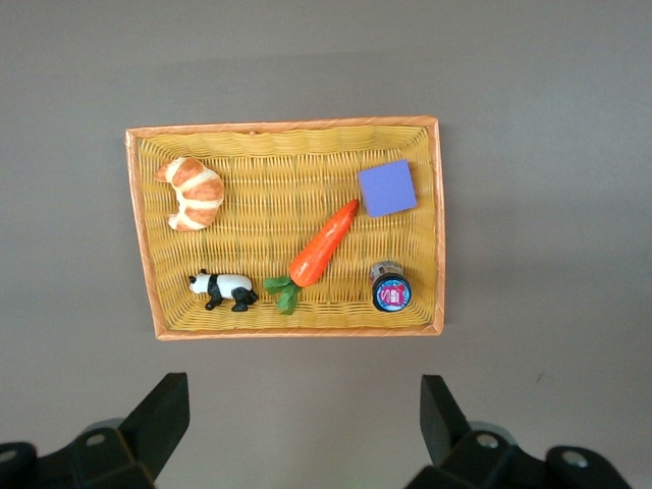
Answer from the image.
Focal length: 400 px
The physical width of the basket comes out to 0.276 m.
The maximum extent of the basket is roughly 0.397 m.
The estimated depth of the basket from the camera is 0.556 m.
